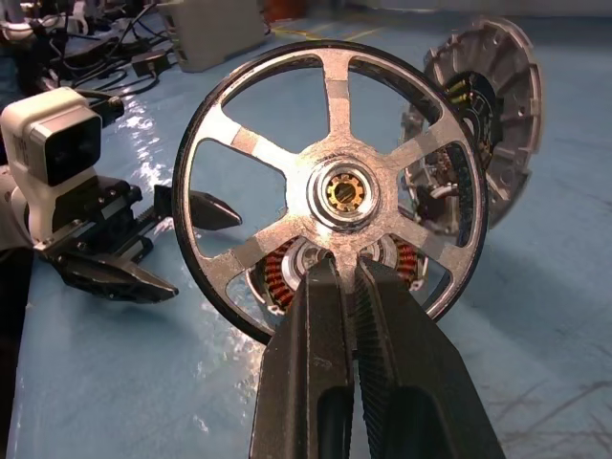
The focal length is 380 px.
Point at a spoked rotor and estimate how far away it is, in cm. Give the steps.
Position in the image: (342, 212)
Endpoints: (173, 209), (479, 163)
Size in pixels = sqrt((479 - 173)^2 + (209 - 163)^2) = 309 px
Physical size: about 8.2 cm
Depth = focal length * physical size / size in pixels = 380 * 8.2 / 309 = 10.1 cm
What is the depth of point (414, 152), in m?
0.102
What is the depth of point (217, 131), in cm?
9.3
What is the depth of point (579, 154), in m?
0.271
